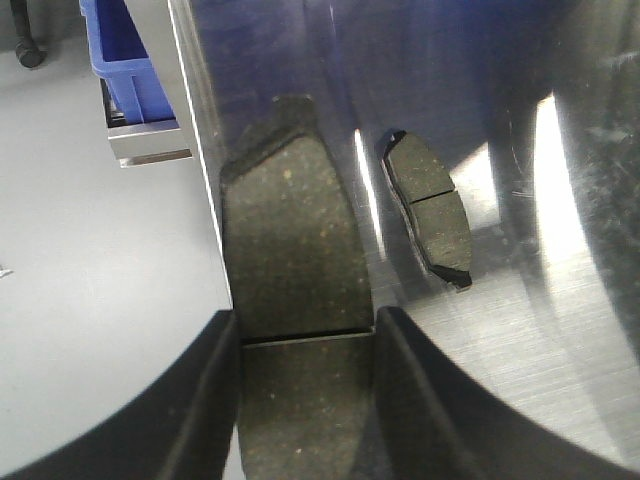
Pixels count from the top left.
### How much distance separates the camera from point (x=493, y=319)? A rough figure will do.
0.30 m

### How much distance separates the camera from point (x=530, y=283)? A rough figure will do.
0.31 m

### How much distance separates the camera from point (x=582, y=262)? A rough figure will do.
0.32 m

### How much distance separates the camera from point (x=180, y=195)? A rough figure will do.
1.24 m

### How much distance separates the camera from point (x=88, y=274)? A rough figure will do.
1.16 m

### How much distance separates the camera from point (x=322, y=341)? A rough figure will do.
0.13 m

